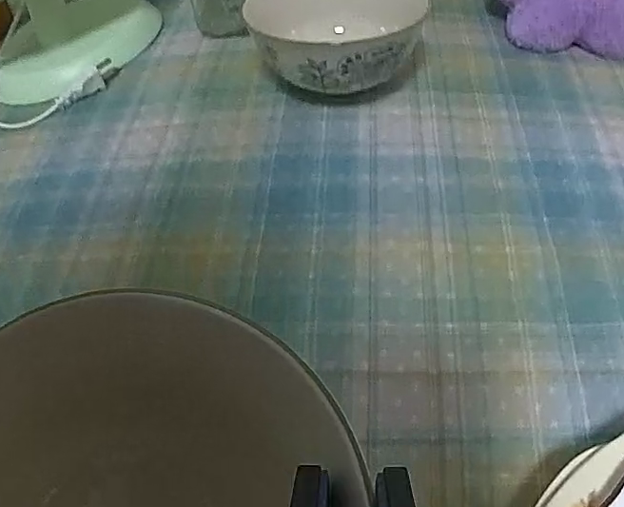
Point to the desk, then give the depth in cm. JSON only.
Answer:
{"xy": [447, 256], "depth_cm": 31.2}

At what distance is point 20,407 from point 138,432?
0.118 ft

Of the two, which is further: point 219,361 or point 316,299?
point 316,299

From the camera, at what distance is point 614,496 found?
0.563 ft

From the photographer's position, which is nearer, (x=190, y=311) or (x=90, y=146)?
(x=190, y=311)

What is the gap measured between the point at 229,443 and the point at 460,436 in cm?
13.6

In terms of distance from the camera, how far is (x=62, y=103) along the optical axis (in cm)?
44.1

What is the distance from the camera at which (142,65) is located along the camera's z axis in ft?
1.556

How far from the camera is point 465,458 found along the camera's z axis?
0.240 metres

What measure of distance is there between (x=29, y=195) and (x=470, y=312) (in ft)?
1.002

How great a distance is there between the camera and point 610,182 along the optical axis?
13.46 inches

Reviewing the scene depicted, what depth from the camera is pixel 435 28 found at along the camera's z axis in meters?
0.470

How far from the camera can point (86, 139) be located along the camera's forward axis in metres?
0.415

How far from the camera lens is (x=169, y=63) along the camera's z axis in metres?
0.469

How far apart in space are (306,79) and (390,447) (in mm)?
237

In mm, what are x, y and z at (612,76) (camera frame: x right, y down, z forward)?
(239, -152, 418)

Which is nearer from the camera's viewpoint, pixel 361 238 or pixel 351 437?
pixel 351 437

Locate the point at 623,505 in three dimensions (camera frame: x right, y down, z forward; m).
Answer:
(0.109, 0.085, 0.169)
